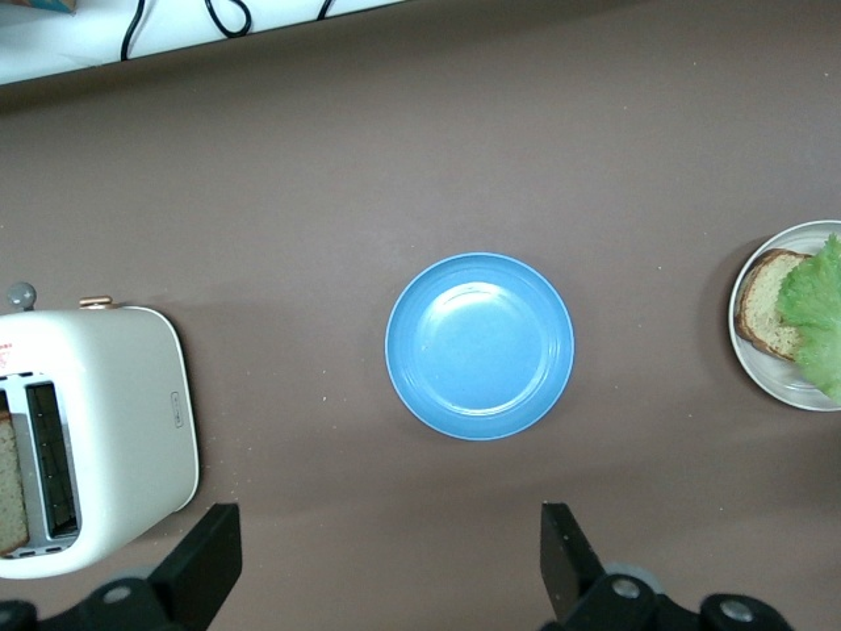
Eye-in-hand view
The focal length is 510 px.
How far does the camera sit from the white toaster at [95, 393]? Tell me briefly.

Looks like 42.1cm.

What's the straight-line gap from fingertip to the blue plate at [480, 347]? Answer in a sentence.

I'd put it at 39.7cm.

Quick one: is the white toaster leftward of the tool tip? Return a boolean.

True

